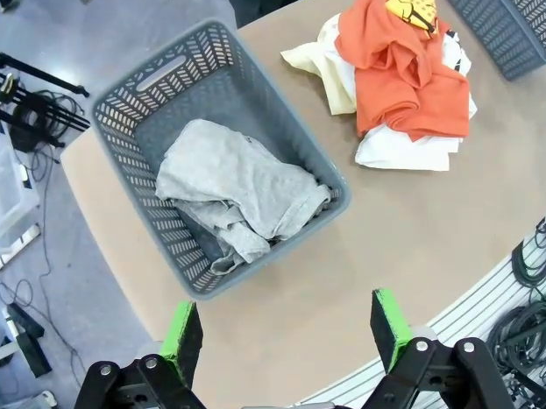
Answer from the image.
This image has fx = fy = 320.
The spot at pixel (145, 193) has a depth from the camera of 39 cm.
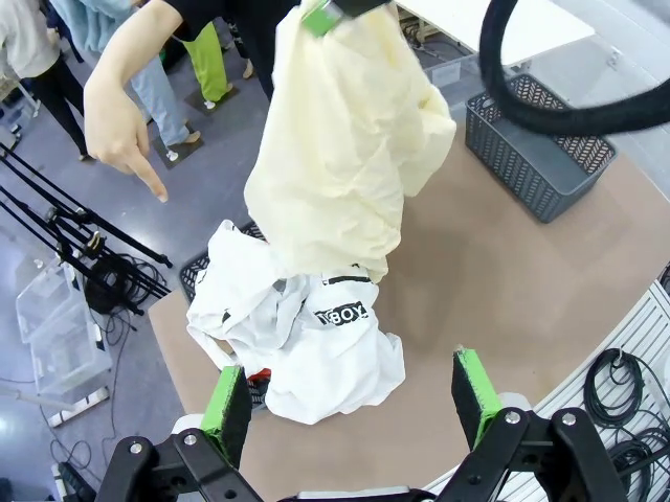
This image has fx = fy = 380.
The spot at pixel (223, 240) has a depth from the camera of 57 cm.
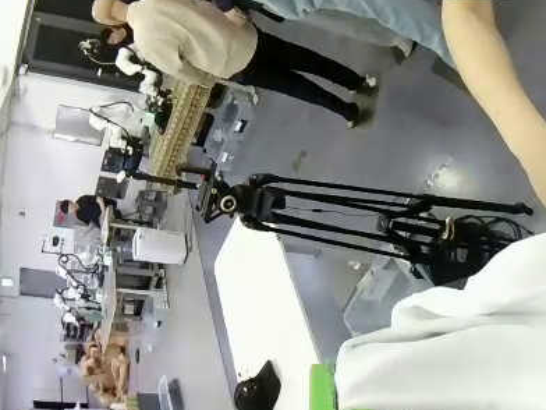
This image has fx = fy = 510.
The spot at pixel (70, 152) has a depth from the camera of 538 cm.
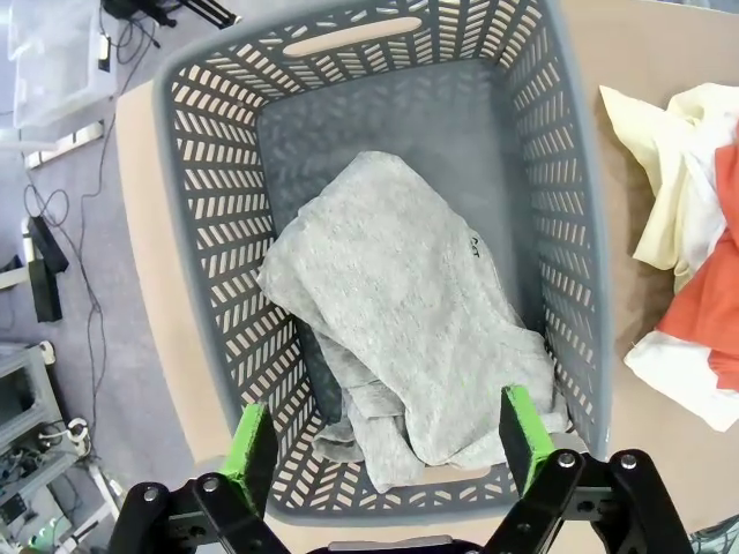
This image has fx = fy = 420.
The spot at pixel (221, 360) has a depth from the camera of 23 cm.
